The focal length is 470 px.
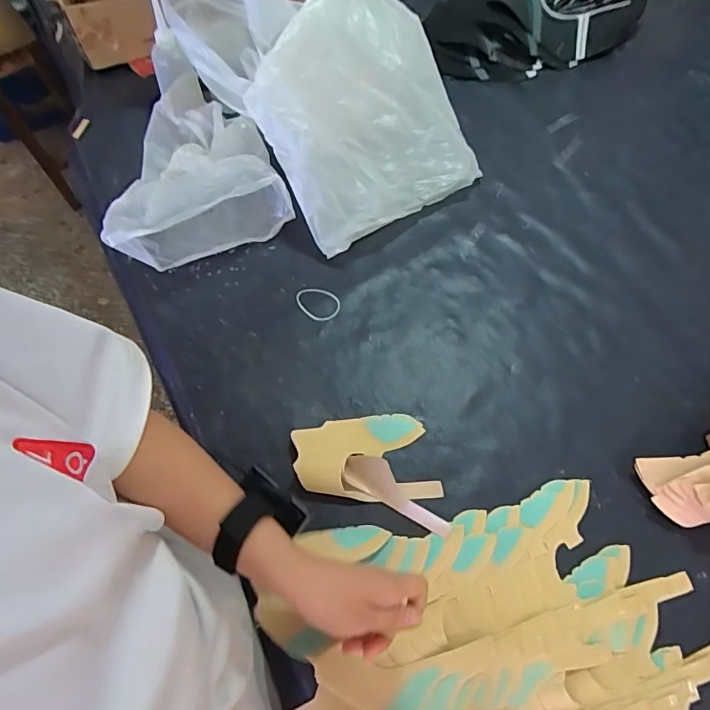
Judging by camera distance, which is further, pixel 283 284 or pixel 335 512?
pixel 283 284

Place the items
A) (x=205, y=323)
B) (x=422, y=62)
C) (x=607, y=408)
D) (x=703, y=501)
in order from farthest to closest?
1. (x=422, y=62)
2. (x=205, y=323)
3. (x=607, y=408)
4. (x=703, y=501)

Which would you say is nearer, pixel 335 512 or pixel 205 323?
pixel 335 512

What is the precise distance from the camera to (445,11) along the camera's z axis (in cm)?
85.8

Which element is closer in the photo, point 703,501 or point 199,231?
point 703,501

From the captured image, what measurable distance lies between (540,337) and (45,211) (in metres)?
1.863

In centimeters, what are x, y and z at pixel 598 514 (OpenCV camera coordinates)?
(27.0, 17.9, 50.4)

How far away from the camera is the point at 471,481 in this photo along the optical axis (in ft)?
1.722

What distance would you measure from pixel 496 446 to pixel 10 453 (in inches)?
18.35

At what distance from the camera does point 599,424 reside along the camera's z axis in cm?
55.5

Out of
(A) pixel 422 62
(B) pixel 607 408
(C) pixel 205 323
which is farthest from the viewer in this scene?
(A) pixel 422 62

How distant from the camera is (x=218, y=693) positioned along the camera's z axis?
0.347 m

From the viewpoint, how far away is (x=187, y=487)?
35.9cm

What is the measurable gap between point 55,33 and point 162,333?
753 mm

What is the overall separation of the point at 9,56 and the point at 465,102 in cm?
132.0

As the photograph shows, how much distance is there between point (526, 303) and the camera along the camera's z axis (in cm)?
64.8

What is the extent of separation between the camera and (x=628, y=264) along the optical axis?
0.676 meters

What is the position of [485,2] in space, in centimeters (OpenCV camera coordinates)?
(21.5, -57.2, 83.4)

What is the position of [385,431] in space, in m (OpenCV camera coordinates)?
(0.036, 0.095, 0.556)

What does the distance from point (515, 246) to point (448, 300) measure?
0.139 metres

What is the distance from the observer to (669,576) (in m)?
0.473

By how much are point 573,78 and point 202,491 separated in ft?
2.957

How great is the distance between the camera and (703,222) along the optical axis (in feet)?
2.302
